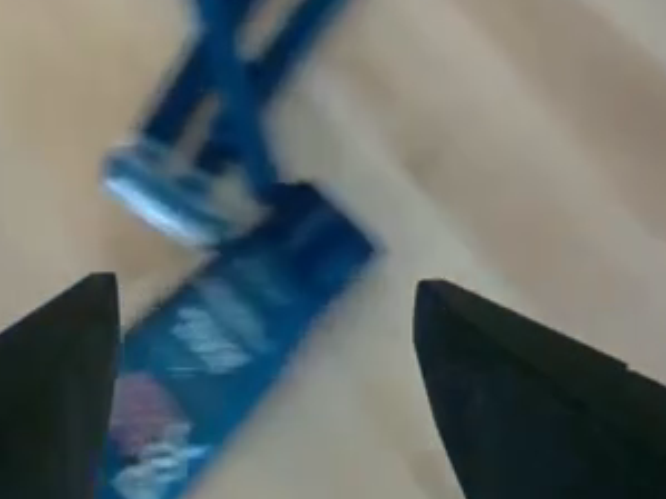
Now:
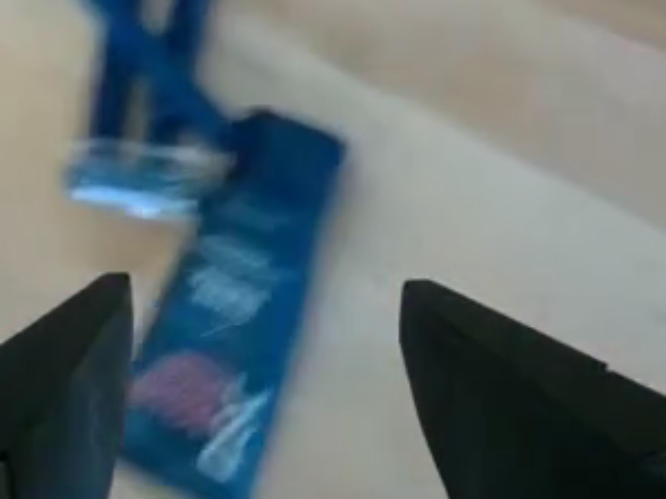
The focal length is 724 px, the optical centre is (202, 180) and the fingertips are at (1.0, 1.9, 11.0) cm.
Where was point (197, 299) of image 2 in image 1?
[178, 331]
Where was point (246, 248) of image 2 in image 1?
[244, 305]
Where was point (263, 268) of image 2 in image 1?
[255, 334]
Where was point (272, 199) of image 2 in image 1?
[286, 272]
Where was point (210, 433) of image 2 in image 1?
[140, 459]
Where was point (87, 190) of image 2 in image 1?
[120, 183]
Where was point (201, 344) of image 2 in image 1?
[166, 376]
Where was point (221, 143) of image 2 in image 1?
[260, 194]
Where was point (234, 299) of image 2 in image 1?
[215, 349]
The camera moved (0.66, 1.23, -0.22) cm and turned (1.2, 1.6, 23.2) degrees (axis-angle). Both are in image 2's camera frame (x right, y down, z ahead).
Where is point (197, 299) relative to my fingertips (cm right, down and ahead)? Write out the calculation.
In image 1: (178, 331)
Lens distortion: small
Corrected for the turn = (178, 331) rotated by (-1.2, -1.6, -23.2) degrees = (223, 348)
Shift in y = 348 - 299 = 49 px
Pixels from centre = 348 - 180 = 168 px
Depth = (focal length * move down - pixels from centre * move ahead) / shift = (724 * 1.23 - 168 * (-0.22)) / 49 = (890.52 - (-36.96)) / 49 = 927.48 / 49 = 18.9 cm
Right of the camera = (x - centre x) * depth / focal length = (197 - 202) * 18.9 / 724 = -0.1 cm
Down from the camera = (y - centre y) * depth / focal length = (299 - 180) * 18.9 / 724 = 3.1 cm
Offset = (right, down, depth) - fingertips = (-0.1, 3.1, 18.9) - (1.0, 1.9, 11.0) = (-1.1, 1.2, 7.9) cm
Between the fingers? no
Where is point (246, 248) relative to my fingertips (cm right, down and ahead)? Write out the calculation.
In image 1: (244, 305)
Lens distortion: small
Corrected for the turn = (244, 305) rotated by (-1.2, -1.6, -23.2) degrees = (273, 297)
Shift in y = 297 - 248 = 49 px
Pixels from centre = 297 - 180 = 117 px
Depth = (focal length * move down - pixels from centre * move ahead) / shift = (724 * 1.23 - 117 * (-0.22)) / 49 = (890.52 - (-25.74)) / 49 = 916.26 / 49 = 18.7 cm
Right of the camera = (x - centre x) * depth / focal length = (246 - 202) * 18.7 / 724 = 1.1 cm
Down from the camera = (y - centre y) * depth / focal length = (248 - 180) * 18.7 / 724 = 1.8 cm
Offset = (right, down, depth) - fingertips = (1.1, 1.8, 18.7) - (1.0, 1.9, 11.0) = (0.1, -0.1, 7.7) cm
Between the fingers? no
